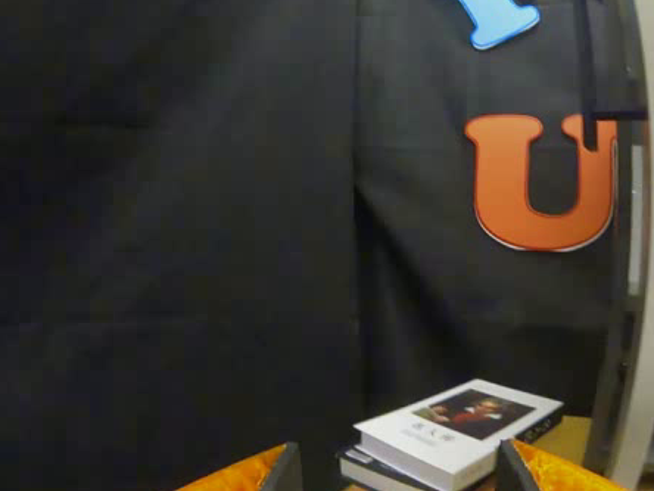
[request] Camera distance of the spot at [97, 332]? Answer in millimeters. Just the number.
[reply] 593
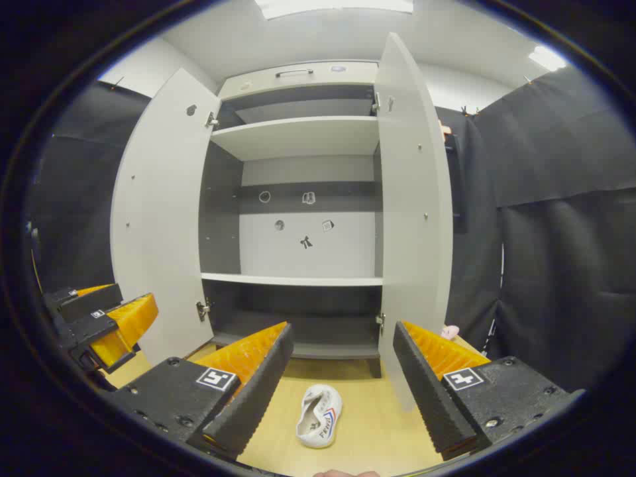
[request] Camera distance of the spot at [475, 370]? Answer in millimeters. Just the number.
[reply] 55
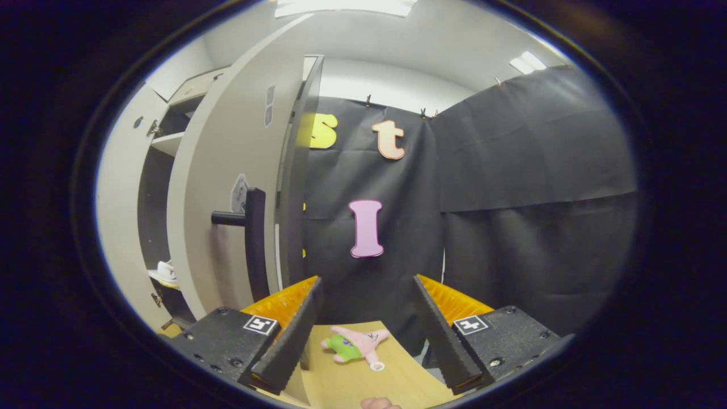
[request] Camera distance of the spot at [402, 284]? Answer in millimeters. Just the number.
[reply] 866
